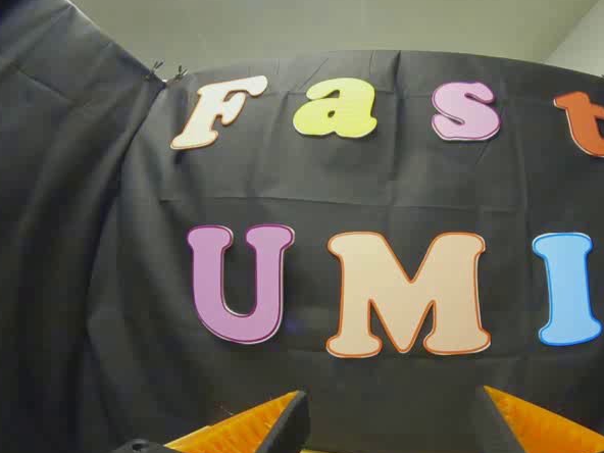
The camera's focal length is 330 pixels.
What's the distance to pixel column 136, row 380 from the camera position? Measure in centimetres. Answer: Pixel column 136, row 380 sits about 83.1 centimetres away.
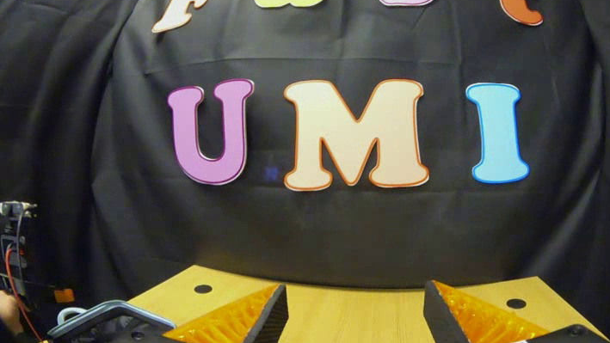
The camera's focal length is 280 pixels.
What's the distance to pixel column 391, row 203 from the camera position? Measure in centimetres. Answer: Pixel column 391, row 203 sits about 68.1 centimetres away.
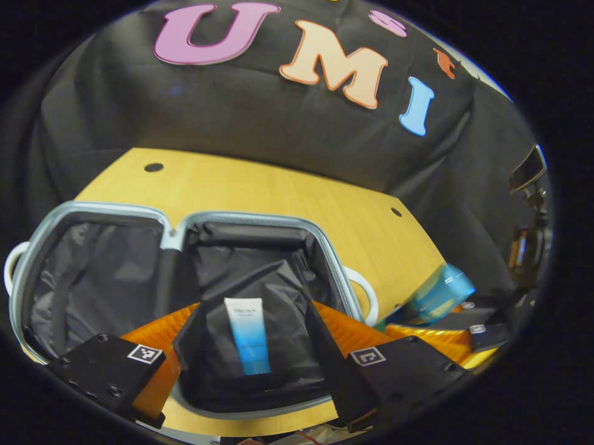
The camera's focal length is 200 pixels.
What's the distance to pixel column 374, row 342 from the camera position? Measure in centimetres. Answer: Pixel column 374, row 342 sits about 7.9 centimetres away.
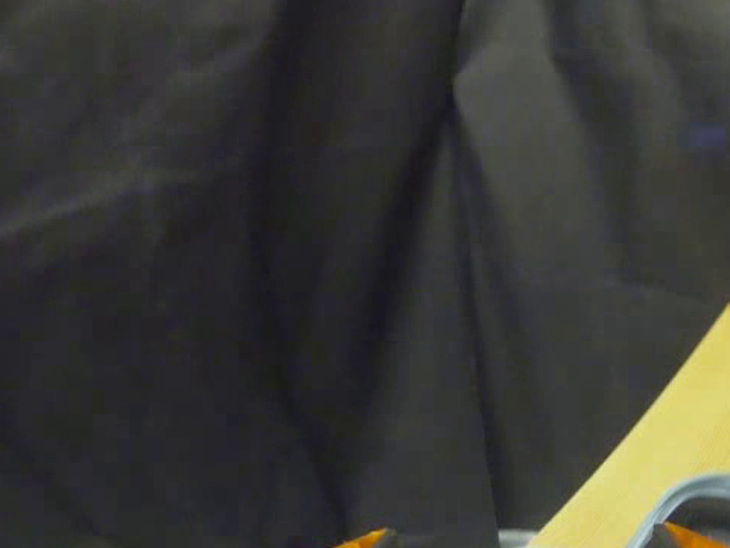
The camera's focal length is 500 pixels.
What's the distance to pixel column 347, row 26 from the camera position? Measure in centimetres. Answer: Pixel column 347, row 26 sits about 52.0 centimetres away.
